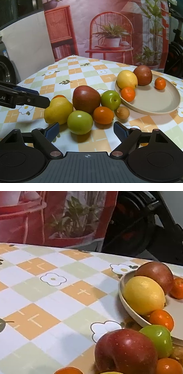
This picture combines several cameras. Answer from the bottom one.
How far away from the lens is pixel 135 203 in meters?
1.363

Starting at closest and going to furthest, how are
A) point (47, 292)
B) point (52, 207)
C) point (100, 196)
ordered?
1. point (47, 292)
2. point (52, 207)
3. point (100, 196)

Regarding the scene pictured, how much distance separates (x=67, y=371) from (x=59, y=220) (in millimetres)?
993

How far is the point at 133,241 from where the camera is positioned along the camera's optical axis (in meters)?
1.470

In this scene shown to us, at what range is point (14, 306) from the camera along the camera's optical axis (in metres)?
0.321

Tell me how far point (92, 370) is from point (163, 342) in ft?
0.287

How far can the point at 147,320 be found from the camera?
340mm

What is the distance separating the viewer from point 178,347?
0.282m

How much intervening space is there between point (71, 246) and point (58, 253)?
791 millimetres

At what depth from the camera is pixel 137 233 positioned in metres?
1.430

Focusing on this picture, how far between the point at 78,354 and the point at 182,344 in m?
0.139

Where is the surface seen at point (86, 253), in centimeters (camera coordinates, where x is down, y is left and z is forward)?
(-6.3, 1.0, 52.4)

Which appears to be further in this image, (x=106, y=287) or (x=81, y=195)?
(x=81, y=195)

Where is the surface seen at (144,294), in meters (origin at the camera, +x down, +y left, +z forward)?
(0.015, -0.072, 0.324)

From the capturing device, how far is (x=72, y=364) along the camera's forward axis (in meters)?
0.254

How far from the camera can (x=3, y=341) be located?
0.262 m

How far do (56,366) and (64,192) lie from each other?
0.956 m

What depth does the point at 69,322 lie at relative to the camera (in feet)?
1.036

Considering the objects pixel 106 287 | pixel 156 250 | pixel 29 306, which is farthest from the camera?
pixel 156 250

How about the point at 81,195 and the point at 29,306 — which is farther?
the point at 81,195

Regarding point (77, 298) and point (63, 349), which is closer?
point (63, 349)

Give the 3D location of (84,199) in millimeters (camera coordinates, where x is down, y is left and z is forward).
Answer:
(-428, 38, 1170)

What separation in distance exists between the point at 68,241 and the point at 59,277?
33.90 inches
